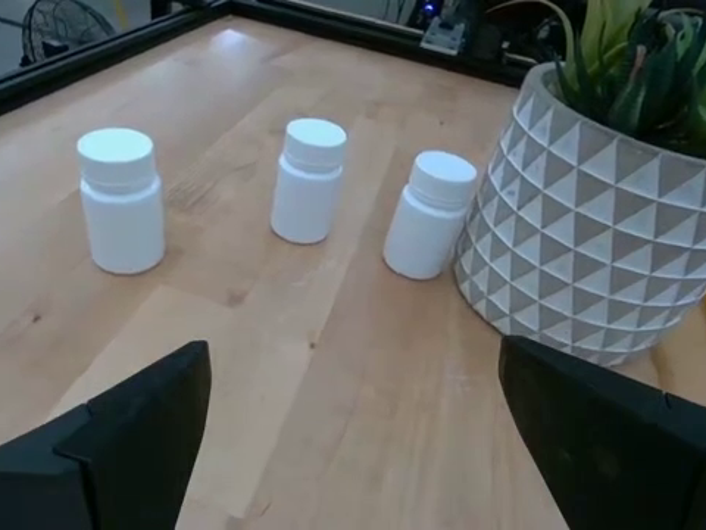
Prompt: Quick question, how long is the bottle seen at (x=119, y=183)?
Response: End to end, the bottle seen at (x=119, y=183) spans about 7.6cm.

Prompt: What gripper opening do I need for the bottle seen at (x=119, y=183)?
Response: Width-wise, the bottle seen at (x=119, y=183) comes in at 3.9cm.

